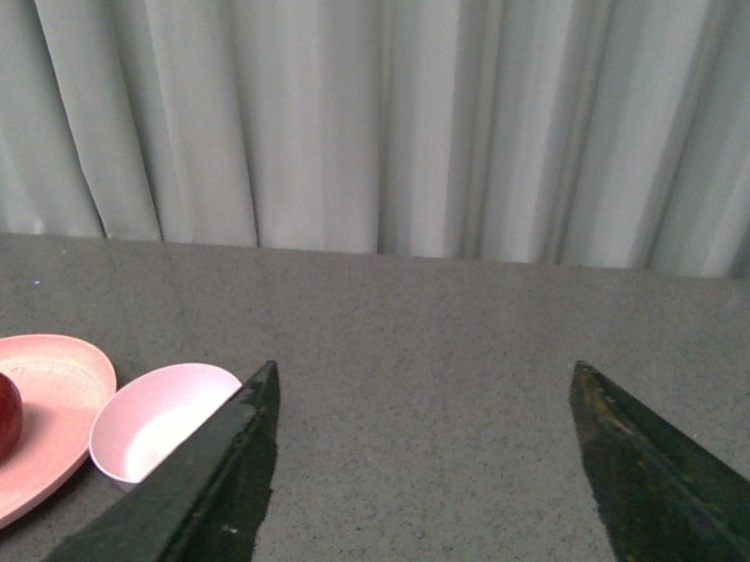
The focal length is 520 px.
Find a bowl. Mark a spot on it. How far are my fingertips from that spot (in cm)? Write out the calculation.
Where the fingertips would meet: pixel (414, 373), depth ≈ 10.0 cm
Bowl: pixel (159, 407), depth ≈ 44.5 cm
Forward = object depth - fingertip depth = 44.5 - 10.0 = 34.5 cm
Right of the fingertips ≈ -19.4 cm
Down from the fingertips ≈ 10.7 cm
Distance = √(forward² + right² + down²) = √(34.5² + (-19.4)² + 10.7²) = 41.0 cm
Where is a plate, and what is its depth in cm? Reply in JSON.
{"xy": [61, 375], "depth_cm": 49.6}
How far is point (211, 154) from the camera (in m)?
0.651
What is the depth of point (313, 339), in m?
0.551
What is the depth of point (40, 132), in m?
0.654
